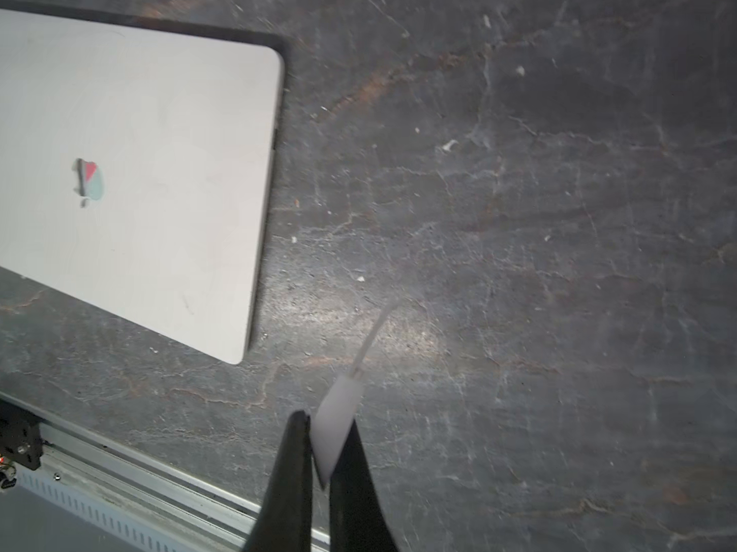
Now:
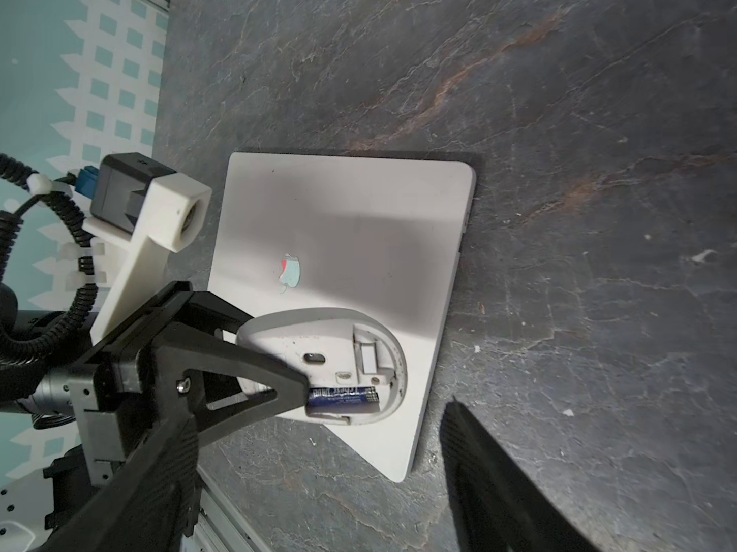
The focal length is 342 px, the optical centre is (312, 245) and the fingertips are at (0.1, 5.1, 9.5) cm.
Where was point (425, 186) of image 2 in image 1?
[233, 73]
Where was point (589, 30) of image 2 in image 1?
out of view
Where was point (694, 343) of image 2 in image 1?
[438, 214]
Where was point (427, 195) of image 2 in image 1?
[236, 85]
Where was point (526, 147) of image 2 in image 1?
[329, 34]
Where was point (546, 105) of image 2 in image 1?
out of view
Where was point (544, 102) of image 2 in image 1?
out of view
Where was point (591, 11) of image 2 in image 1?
out of view
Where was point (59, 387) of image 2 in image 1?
out of view
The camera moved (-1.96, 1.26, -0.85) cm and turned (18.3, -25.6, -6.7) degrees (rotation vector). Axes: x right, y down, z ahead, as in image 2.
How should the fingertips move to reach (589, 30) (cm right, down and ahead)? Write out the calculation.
Same point in image 1: out of view, so can't triangulate
Estimated depth ≈ 19.5 cm
Right of the camera ≈ 15.9 cm
Down from the camera ≈ -11.5 cm
From the fingertips = (right, down, depth) - fingertips = (15.9, -11.5, 19.5) - (0.1, 5.1, 9.5) = (15.8, -16.6, 10.0) cm
Would the fingertips close on that exact spot? no
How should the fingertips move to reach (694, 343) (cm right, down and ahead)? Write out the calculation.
Same point in image 1: (438, 214)
Lens distortion: small, but non-square pixels can throw off triangulation
Estimated depth ≈ 15.6 cm
Right of the camera ≈ 17.5 cm
Down from the camera ≈ 4.2 cm
From the fingertips = (right, down, depth) - fingertips = (17.5, 4.2, 15.6) - (0.1, 5.1, 9.5) = (17.4, -0.9, 6.1) cm
Would the fingertips close on that exact spot? no
